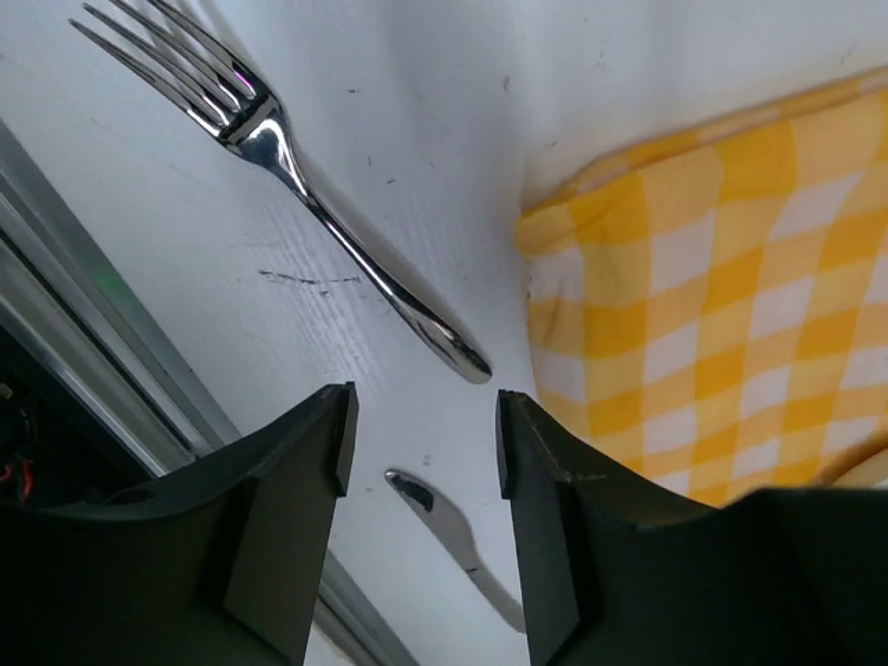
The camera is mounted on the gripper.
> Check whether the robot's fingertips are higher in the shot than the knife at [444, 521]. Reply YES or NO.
YES.
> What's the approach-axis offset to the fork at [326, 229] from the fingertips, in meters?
Around 0.080m to go.
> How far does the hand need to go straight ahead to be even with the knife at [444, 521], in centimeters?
4.0cm along the approach axis.
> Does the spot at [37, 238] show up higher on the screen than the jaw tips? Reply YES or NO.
YES.
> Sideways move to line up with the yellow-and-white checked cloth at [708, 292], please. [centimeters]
Close to 10.6cm right.
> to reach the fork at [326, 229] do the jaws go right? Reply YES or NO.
NO
